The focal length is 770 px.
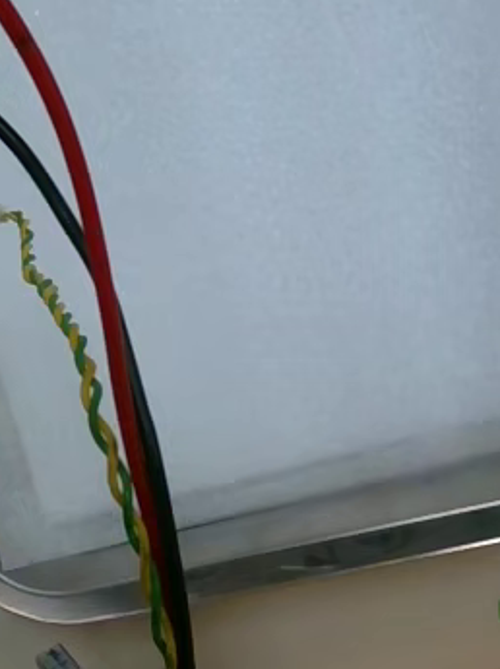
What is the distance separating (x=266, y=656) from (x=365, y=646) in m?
0.03

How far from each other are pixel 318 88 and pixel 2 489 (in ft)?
0.48

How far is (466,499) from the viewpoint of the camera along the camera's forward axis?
0.685 feet

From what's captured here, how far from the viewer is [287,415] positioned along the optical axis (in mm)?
227

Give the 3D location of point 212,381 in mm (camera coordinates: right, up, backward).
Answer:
(-11, -14, -227)

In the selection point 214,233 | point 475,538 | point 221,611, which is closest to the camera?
point 475,538

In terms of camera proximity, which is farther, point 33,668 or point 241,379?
point 33,668

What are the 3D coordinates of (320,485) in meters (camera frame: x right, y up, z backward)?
(0.021, -0.045, -0.228)

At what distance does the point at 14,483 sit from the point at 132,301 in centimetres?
6.7

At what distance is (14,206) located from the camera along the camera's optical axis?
0.738ft

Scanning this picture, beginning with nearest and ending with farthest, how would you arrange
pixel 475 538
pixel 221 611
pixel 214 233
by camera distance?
pixel 475 538 → pixel 214 233 → pixel 221 611

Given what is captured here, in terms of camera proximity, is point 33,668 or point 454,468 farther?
point 33,668

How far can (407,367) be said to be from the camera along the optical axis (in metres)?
0.23

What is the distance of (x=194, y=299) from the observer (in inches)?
8.87

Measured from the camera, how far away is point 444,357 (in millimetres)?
224

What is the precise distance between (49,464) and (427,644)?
0.14 m

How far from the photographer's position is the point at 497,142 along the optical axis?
0.714 feet

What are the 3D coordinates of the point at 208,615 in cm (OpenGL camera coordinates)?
(-1.4, -9.3, -24.5)

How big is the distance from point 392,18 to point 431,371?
0.313 ft

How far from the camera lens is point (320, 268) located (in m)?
0.22

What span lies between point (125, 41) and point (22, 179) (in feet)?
0.16

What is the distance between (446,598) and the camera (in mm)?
241

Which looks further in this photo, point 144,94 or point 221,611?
point 221,611
